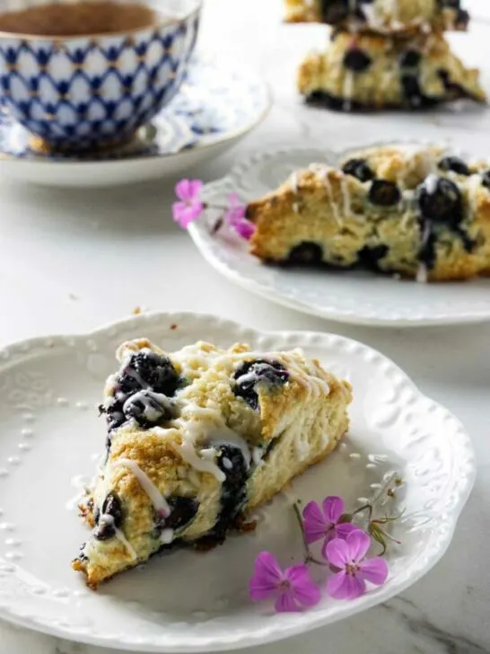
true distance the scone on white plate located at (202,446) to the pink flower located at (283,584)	5.3 cm
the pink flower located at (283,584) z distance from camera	49.0 cm
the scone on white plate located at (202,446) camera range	51.5 cm
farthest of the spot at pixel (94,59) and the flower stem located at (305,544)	The spot at pixel (94,59)
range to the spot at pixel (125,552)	49.5 cm
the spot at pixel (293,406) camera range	53.6 cm
